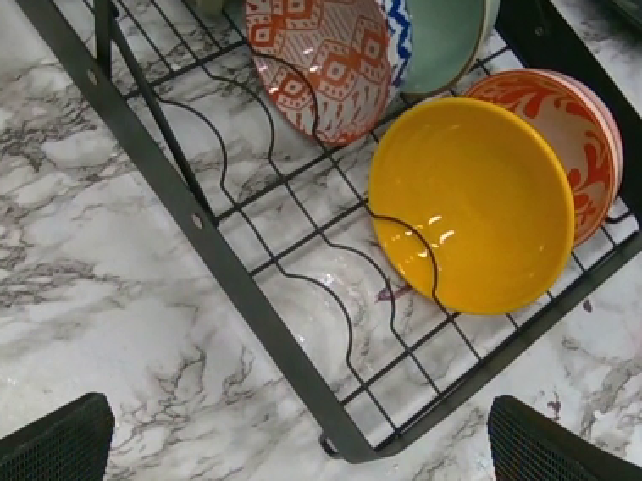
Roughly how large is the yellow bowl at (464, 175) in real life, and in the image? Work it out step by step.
Physical size ≈ 12.2 cm
Edge pixels: (471, 100), (471, 312)
Size in the image = 312 − 100 = 212 px
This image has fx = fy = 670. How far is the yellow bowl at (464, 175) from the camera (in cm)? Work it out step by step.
Distance = focal length × physical size / size in the image = 670 × 12.2 / 212 = 38.6 cm
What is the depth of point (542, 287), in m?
0.36
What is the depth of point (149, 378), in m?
0.37
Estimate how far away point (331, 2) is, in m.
0.40
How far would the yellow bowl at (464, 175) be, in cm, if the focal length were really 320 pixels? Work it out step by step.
Distance = focal length × physical size / size in the image = 320 × 12.2 / 212 = 18.4 cm
